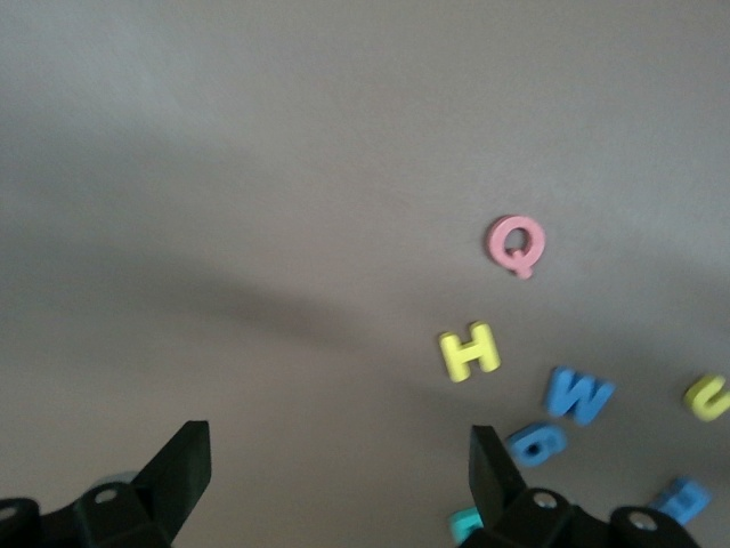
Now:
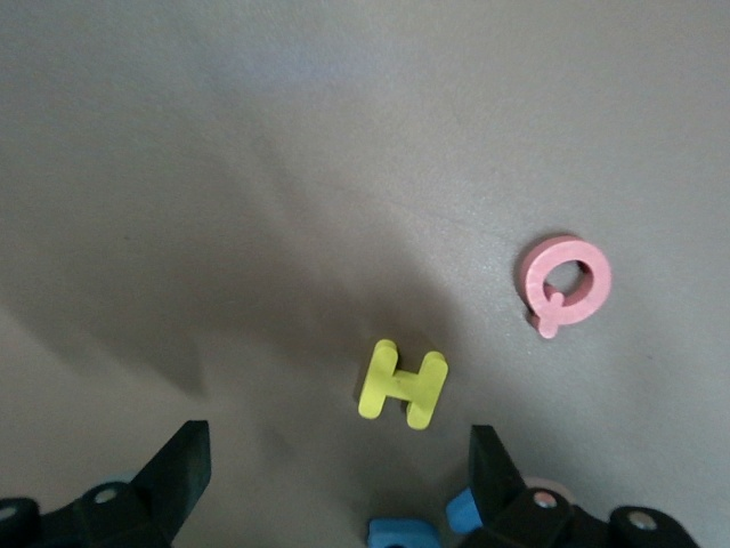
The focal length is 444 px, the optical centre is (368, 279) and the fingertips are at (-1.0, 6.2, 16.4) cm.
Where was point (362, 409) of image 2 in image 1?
[455, 378]
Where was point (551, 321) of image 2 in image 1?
[523, 267]
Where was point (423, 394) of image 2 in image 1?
[484, 349]
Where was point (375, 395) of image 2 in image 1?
[458, 366]
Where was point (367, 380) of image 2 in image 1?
[448, 361]
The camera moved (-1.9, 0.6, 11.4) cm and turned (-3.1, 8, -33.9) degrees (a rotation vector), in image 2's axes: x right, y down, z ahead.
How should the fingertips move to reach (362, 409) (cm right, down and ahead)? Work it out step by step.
In image 1: (455, 378)
Lens distortion: small
Without the rotation = (455, 378) rotated by (3.1, -8, 33.9) degrees = (333, 367)
Shift in y = 367 - 409 = -42 px
Pixels from centre = 367 - 279 = 88 px
Depth = (focal length * move down - pixels from centre * move ahead) / shift = (444 * 0.6 - 88 * 11.4) / (-42) = (266.4 - 1003.2) / (-42) = -736.8 / (-42) = 17.5 cm
Right of the camera = (x - centre x) * depth / focal length = (362 - 368) * 17.5 / 444 = -0.2 cm
Down from the camera = (y - centre y) * depth / focal length = (409 - 279) * 17.5 / 444 = 5.1 cm
Offset = (right, down, depth) - fingertips = (-0.2, 5.1, 17.5) - (-1.0, 6.2, 16.4) = (0.8, -1.1, 1.1) cm
If I closed now, would that point be between the fingertips? maybe
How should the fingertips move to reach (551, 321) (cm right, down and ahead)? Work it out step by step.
In image 1: (523, 267)
Lens distortion: small
Without the rotation = (523, 267) rotated by (3.1, -8, 33.9) degrees = (447, 313)
Shift in x = 447 - 551 = -104 px
Pixels from centre = 447 - 368 = 79 px
Depth = (focal length * move right - pixels from centre * move ahead) / shift = (444 * (-1.9) - 79 * 11.4) / (-104) = (-843.6 - 900.6) / (-104) = -1744.2 / (-104) = 16.8 cm
Right of the camera = (x - centre x) * depth / focal length = (551 - 368) * 16.8 / 444 = 6.9 cm
Down from the camera = (y - centre y) * depth / focal length = (321 - 279) * 16.8 / 444 = 1.6 cm
Offset = (right, down, depth) - fingertips = (6.9, 1.6, 16.8) - (-1.0, 6.2, 16.4) = (7.9, -4.6, 0.4) cm
If I closed now, would that point be between the fingertips? no
